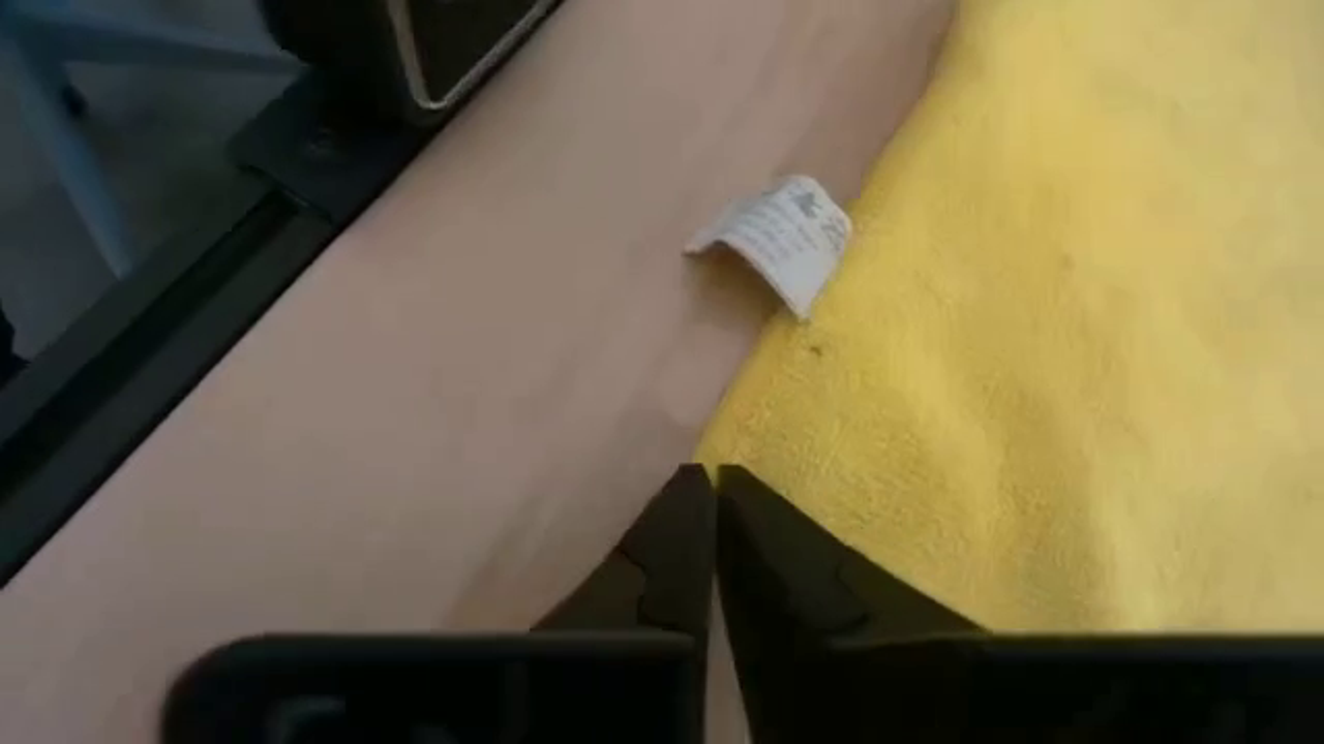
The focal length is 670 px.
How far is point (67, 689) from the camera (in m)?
0.076
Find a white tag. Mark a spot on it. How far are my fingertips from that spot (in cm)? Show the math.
Where the fingertips would meet: at (729, 489), depth ≈ 10.9 cm
White tag: at (780, 240), depth ≈ 10.7 cm
Ahead = object depth − fingertip depth = 10.7 − 10.9 = -0.2 cm
Right of the fingertips ≈ 0.8 cm
Down from the fingertips ≈ -4.0 cm
Total distance = √(ahead² + right² + down²) = √((-0.2)² + 0.8² + (-4.0)²) = 4.1 cm
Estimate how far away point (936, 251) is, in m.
0.125
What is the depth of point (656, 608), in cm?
6.3
